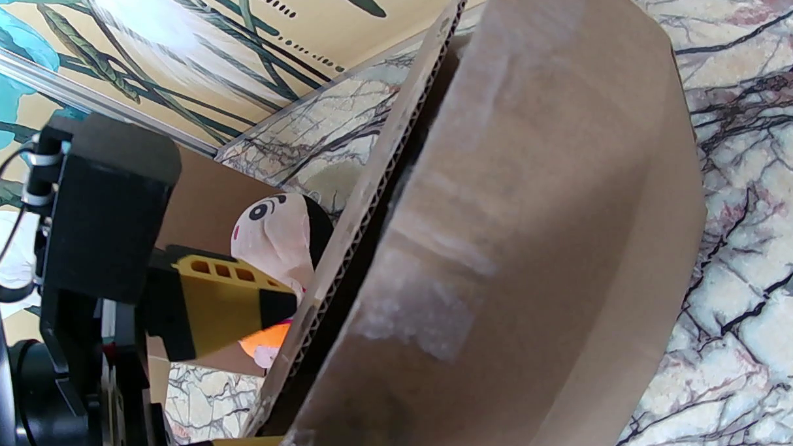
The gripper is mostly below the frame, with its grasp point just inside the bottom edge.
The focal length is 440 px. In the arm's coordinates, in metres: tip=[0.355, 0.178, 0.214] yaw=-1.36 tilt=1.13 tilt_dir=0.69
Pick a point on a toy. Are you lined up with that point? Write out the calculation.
Toy: at (279, 231)
Where the gripper would land if lowered vertically: (416, 433)
Gap right in the image ≈ -0.238 m
Gap up in the image ≈ 0.176 m
Image right, in the arm's axes = (cos(yaw), sin(yaw)) = (cos(-1.36), sin(-1.36)) = (0.209, -0.978)
Image up, in the arm's axes = (-sin(yaw), cos(yaw)) = (0.978, 0.209)
Move = gap right · image right + gap up · image up = -0.238 · (0.209, -0.978) + 0.176 · (0.978, 0.209) = (0.122, 0.270) m
New position = tip + move = (0.355, 0.178) + (0.122, 0.270) = (0.477, 0.448) m
Distance to move = √(0.122² + 0.270²) = 0.296 m
Lined up (within 0.02 m)? 0.296 ≥ 0.02, so no
